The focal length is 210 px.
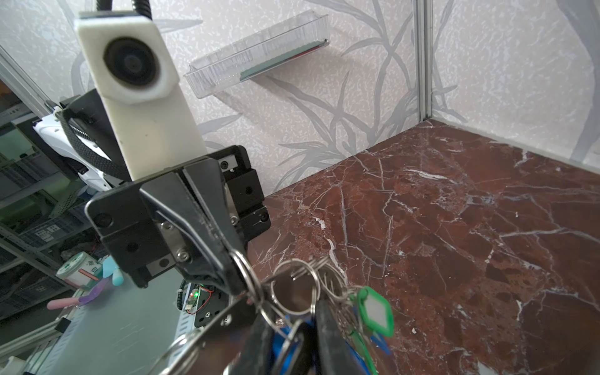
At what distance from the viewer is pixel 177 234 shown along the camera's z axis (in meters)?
0.129

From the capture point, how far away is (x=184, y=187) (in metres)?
0.116

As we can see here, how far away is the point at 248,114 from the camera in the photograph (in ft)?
2.171

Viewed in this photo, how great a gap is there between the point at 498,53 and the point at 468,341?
22.45 inches

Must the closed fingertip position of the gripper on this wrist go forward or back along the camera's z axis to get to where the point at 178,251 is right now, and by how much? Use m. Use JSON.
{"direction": "forward", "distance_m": 0.038}

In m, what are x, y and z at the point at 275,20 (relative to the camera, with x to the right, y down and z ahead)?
(-0.045, -0.421, 0.562)

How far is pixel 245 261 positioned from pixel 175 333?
0.492 metres

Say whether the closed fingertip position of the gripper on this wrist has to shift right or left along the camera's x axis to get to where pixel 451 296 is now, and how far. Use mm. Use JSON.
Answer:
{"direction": "right", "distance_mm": 239}

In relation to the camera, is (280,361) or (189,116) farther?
(189,116)

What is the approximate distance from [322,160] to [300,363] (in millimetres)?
735

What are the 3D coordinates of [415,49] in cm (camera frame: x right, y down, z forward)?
(38.6, -40.7, 65.9)

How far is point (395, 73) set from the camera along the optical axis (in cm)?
68.3

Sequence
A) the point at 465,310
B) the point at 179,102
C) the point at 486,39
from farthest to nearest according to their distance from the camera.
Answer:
the point at 486,39, the point at 465,310, the point at 179,102

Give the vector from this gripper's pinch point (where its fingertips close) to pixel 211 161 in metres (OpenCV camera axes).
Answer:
(-0.051, -0.067, 0.041)

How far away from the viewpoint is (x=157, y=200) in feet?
0.358

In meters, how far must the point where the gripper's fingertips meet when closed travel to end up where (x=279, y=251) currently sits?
0.424

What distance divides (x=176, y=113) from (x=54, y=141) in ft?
0.976

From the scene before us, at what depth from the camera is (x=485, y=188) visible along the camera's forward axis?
429 millimetres

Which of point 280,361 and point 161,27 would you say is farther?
point 161,27

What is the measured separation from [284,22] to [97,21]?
595mm

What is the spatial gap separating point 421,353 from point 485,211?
277mm

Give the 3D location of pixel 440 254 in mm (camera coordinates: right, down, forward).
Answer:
(257, 106, 367)

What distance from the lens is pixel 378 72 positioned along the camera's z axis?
0.672 metres

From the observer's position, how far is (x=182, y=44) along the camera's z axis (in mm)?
551

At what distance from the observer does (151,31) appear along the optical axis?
0.100 m

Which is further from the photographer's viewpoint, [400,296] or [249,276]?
[400,296]

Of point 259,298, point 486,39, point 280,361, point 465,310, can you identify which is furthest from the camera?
point 486,39
